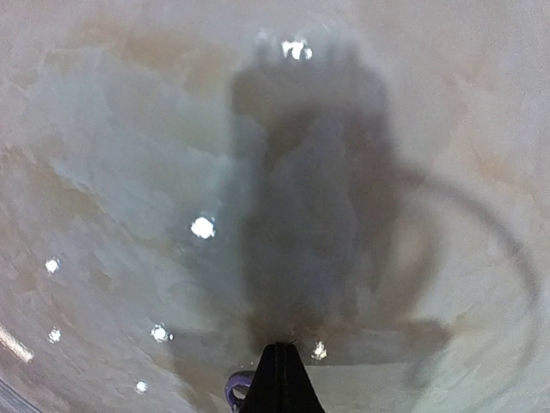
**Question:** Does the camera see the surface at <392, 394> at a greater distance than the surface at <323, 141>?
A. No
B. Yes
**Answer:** B

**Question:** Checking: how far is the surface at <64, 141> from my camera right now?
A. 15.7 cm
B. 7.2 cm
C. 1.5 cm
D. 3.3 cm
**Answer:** B

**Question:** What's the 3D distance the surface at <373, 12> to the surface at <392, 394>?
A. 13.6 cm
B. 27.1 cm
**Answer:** A

